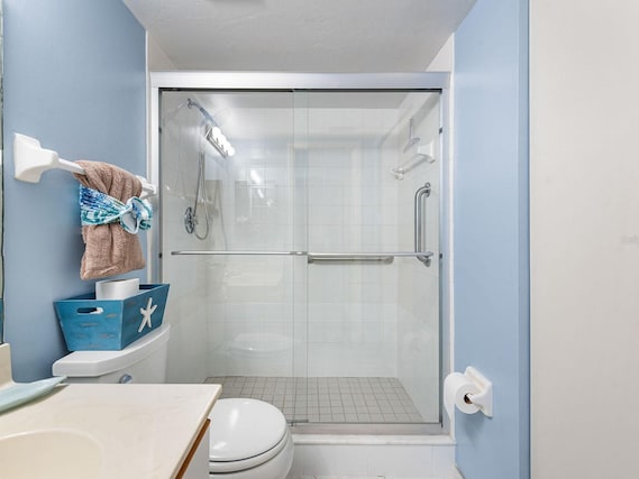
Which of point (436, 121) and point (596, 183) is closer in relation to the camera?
point (596, 183)

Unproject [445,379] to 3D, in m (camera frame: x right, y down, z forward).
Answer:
(0.60, 0.68, 1.51)

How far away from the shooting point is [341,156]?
181cm

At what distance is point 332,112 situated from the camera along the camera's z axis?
176 cm

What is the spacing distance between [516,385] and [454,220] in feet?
2.56

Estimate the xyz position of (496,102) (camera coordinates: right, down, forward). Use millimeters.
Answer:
(670, -520, 1196)

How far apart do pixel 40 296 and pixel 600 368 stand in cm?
158

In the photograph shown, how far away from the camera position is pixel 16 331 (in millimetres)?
819

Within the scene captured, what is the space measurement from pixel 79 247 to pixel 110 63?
0.79 metres

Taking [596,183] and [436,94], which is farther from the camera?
[436,94]

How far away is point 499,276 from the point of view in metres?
1.18

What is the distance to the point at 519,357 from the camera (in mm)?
1066

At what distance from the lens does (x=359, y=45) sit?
1.66m

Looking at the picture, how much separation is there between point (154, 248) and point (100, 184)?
64 cm

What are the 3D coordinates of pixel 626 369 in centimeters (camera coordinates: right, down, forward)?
(71, 30, 75)

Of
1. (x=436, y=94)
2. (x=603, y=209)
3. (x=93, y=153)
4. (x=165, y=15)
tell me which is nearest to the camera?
(x=603, y=209)

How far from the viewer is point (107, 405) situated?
63 cm

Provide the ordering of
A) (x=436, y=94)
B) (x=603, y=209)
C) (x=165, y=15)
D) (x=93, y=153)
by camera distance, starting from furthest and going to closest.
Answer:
(x=436, y=94), (x=165, y=15), (x=93, y=153), (x=603, y=209)

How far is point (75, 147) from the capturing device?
104 cm

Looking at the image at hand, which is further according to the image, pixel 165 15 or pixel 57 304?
pixel 165 15

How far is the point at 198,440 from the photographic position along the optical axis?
1.99ft

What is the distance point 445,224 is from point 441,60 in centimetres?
91

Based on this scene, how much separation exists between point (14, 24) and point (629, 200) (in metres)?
1.66
